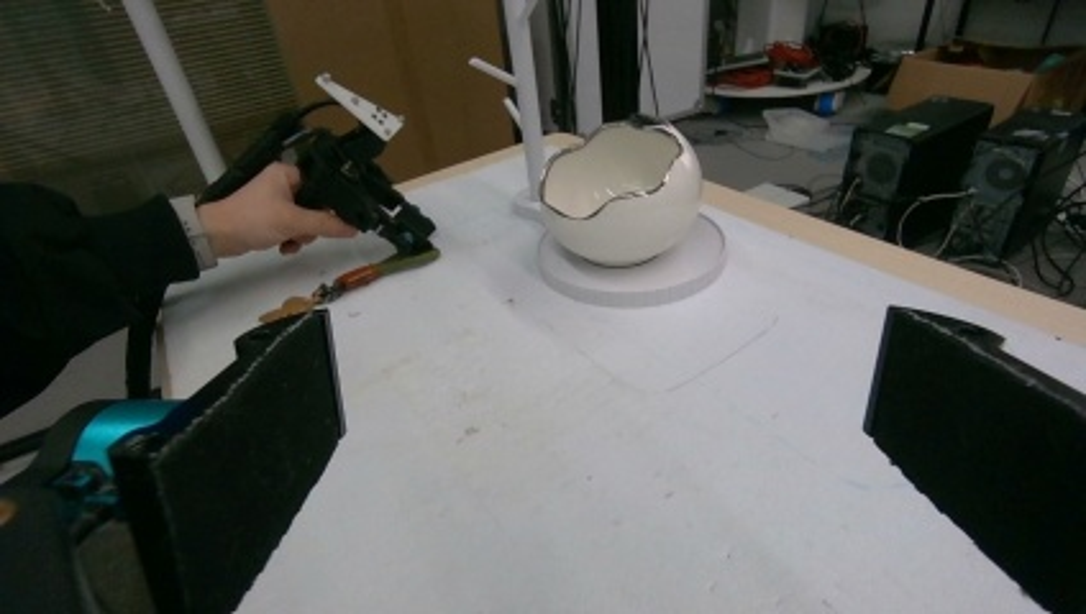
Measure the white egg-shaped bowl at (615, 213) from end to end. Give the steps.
Real size ~ 12.4 cm
Edge pixels: (554, 236), (693, 153)
Size in pixels = sqrt((693 - 554)**2 + (236 - 153)**2) = 162 px
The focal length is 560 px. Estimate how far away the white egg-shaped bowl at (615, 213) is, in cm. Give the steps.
Depth = focal length * real size / size in pixels = 560 * 12.4 / 162 = 42.9 cm
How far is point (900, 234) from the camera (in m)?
1.56
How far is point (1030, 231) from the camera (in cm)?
151.5
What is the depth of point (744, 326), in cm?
40.8
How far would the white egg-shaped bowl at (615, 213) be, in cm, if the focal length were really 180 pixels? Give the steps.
Depth = focal length * real size / size in pixels = 180 * 12.4 / 162 = 13.8 cm
